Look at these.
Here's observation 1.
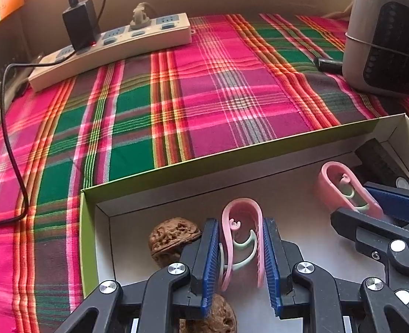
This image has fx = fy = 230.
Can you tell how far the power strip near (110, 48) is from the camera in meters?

It's roughly 0.254 metres from the lens.

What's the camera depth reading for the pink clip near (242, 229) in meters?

Looks like 0.118 metres.

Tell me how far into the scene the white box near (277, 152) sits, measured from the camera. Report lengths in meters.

0.128 metres, roughly.

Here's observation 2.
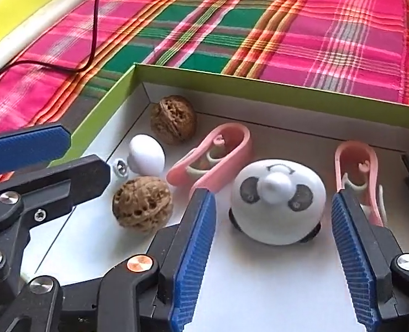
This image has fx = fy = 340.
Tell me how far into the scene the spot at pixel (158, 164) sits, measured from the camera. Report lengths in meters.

It's about 0.183 metres away.

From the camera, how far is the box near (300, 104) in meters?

That's 0.173 metres.

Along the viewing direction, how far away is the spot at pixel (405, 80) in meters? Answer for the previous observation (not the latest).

The camera is 0.160 metres from the spot at pixel (405, 80).

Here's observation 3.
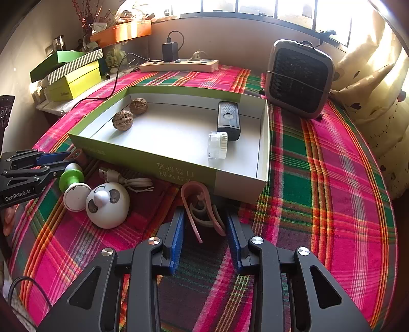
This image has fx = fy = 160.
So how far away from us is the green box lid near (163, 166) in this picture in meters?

Maybe 0.128 metres.

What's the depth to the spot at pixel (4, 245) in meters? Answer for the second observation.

0.089 metres.

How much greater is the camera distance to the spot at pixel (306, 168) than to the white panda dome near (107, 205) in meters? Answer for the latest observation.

Roughly 0.048 metres.

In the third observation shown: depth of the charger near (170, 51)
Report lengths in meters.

It's 0.374 metres away.

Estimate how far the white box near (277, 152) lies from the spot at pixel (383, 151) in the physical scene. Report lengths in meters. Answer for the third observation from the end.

Close to 0.084 metres.

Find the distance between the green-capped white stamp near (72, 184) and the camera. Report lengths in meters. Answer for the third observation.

Somewhere near 0.106 metres.

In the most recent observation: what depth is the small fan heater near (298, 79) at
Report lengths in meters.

I'd estimate 0.188 metres.

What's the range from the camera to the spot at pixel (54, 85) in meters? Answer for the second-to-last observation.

Depth: 0.287 metres.

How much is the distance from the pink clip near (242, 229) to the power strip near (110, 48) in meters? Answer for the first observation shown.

Estimated: 0.274 metres.

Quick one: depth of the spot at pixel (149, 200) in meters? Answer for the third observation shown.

Depth: 0.136 metres.

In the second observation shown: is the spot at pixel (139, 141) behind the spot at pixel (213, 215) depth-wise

yes

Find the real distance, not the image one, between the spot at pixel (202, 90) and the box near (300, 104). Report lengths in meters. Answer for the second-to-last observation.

Around 0.060 metres, point to point.

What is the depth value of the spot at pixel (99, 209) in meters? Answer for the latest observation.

Its depth is about 0.109 metres.

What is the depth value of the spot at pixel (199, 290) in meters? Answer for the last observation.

The camera is 0.090 metres from the spot at pixel (199, 290).

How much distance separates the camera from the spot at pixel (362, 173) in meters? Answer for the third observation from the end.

Depth: 0.133 metres.

